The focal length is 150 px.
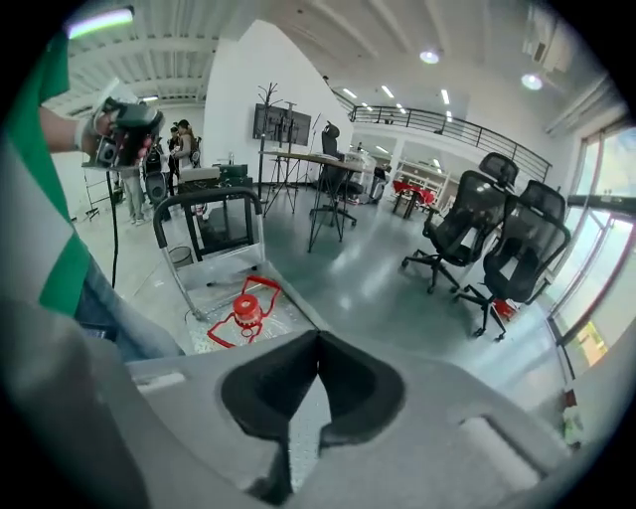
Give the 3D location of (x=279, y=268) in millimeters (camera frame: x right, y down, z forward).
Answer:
(-297, 82, 1055)

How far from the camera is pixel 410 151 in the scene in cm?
463.9

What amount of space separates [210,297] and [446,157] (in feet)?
23.069

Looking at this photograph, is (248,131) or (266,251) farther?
(248,131)

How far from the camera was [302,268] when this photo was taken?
3.630ft

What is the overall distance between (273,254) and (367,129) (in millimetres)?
6492

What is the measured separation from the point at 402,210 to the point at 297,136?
3.246 metres

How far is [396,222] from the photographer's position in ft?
8.728

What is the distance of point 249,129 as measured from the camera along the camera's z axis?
211.2cm

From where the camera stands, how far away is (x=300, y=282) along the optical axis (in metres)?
0.985

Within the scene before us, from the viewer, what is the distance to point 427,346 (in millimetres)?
715

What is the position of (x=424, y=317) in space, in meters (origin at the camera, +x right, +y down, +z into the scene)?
(0.735, 0.426, 0.900)

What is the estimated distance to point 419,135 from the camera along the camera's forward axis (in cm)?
365.6

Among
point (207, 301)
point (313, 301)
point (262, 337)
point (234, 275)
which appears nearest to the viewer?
point (262, 337)

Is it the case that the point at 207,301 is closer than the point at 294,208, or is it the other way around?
the point at 207,301

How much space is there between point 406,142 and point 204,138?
6024 millimetres

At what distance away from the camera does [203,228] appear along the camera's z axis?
1.193 m

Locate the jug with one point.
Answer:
(246, 310)
